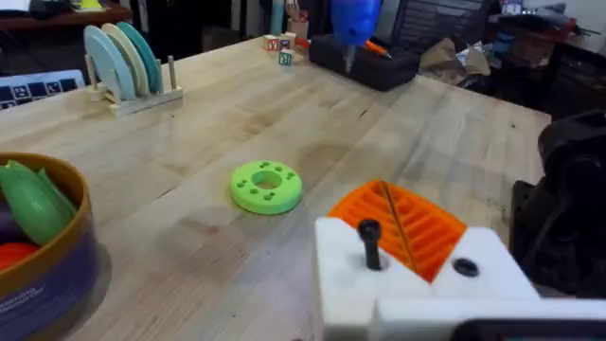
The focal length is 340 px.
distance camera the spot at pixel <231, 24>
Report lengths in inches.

Around 111.8 inches.

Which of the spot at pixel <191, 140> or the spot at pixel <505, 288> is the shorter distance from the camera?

The spot at pixel <505, 288>.

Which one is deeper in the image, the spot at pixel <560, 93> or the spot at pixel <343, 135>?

The spot at pixel <560, 93>.

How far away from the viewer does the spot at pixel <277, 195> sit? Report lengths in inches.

Around 16.0 inches.

